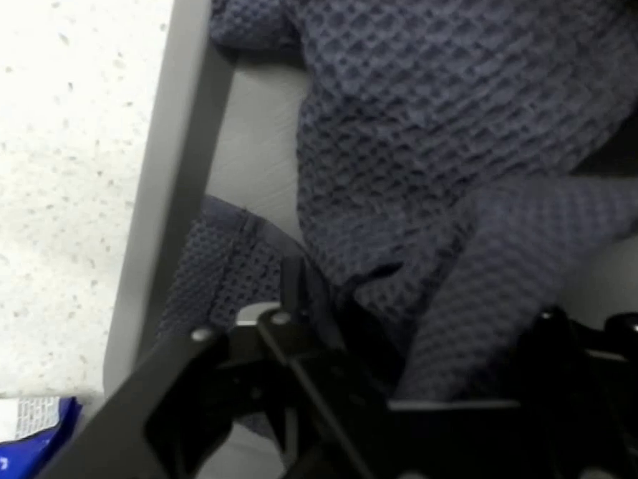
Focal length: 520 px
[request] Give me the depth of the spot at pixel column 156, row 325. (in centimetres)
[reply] The camera is 19.7 cm from the spot at pixel column 156, row 325.
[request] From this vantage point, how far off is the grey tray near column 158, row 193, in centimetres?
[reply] The grey tray near column 158, row 193 sits about 16.9 cm away.
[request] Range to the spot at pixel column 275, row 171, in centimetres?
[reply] 18.2 cm, roughly.
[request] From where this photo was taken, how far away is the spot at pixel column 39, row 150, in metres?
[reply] Maybe 0.181 m.
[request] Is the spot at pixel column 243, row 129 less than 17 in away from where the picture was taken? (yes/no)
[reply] yes
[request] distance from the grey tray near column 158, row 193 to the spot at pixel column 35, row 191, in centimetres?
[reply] My estimate is 5.5 cm.
